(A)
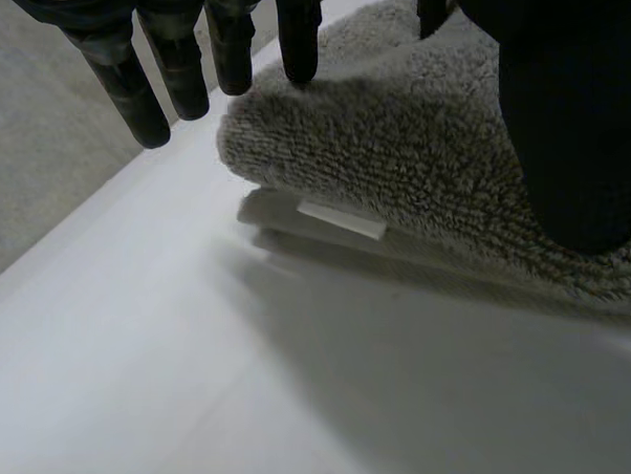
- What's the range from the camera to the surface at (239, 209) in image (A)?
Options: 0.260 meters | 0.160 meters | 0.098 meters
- 0.260 meters
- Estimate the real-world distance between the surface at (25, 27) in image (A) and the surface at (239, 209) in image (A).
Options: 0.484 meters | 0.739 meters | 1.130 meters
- 0.484 meters
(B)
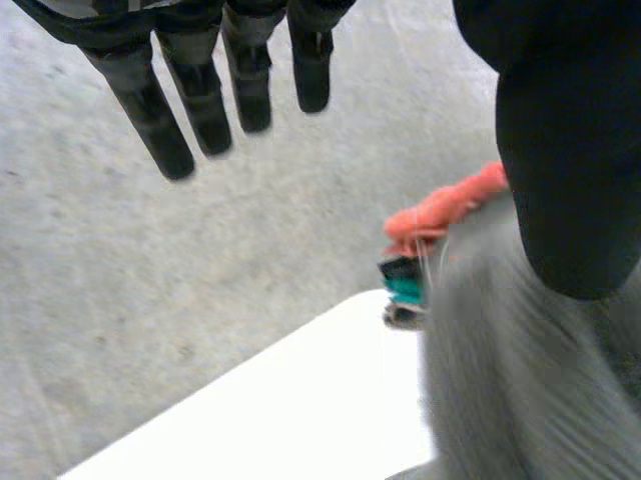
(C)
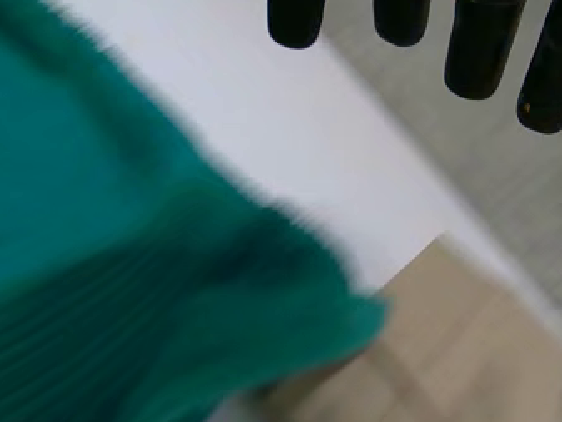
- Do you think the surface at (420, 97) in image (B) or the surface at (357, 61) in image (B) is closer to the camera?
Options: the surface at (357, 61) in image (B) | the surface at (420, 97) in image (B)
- the surface at (357, 61) in image (B)
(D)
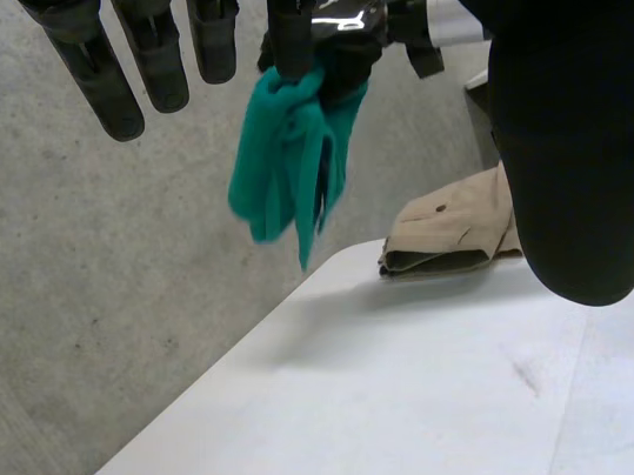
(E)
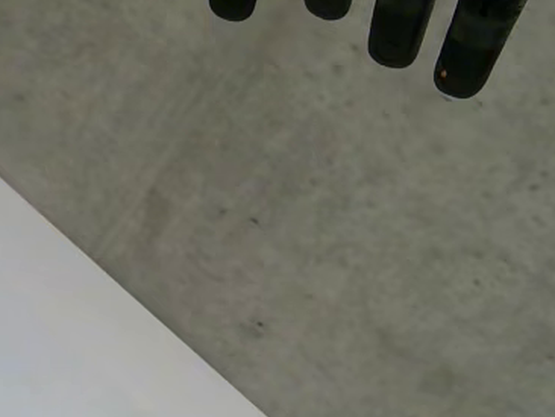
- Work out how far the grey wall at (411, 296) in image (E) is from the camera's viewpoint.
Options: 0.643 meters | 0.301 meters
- 0.643 meters
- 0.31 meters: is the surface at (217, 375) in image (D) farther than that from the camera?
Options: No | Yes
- Yes
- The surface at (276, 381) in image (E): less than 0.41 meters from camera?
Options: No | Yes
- No
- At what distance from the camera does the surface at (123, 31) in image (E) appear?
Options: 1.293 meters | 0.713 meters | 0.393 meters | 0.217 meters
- 0.713 meters
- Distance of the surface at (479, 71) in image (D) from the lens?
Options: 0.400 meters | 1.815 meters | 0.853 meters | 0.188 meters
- 1.815 meters
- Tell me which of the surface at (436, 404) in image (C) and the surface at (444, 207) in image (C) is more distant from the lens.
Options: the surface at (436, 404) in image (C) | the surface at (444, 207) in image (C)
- the surface at (444, 207) in image (C)
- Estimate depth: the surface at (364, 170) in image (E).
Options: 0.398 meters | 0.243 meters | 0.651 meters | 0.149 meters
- 0.651 meters
